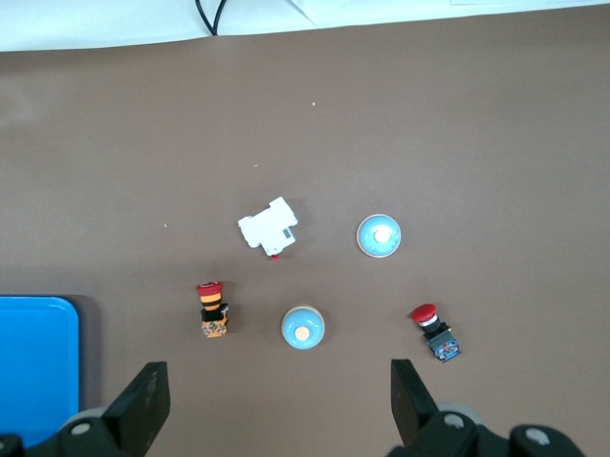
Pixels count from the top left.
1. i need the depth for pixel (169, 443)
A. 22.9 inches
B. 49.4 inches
A.
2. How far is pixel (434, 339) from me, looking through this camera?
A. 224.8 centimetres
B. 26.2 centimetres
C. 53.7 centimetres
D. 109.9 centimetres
C.
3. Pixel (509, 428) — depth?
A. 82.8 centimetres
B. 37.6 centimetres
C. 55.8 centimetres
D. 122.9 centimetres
C.
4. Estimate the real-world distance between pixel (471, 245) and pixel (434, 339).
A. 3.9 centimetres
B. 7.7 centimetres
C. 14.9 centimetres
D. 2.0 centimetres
C.
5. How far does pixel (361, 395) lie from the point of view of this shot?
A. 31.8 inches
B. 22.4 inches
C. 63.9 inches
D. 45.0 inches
B.
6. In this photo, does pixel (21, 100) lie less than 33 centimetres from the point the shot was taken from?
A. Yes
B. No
B.
